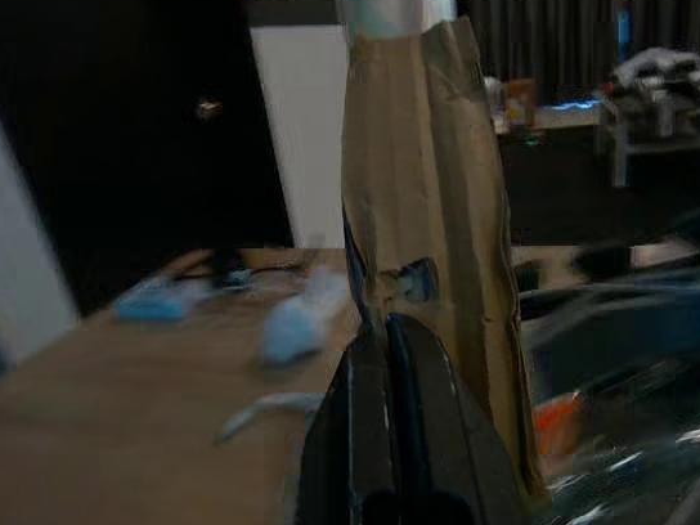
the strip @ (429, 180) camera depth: 13.2 centimetres
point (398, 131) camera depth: 13.8 centimetres
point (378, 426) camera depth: 7.4 centimetres
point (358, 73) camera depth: 14.7 centimetres
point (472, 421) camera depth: 7.6 centimetres
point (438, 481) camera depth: 6.6 centimetres
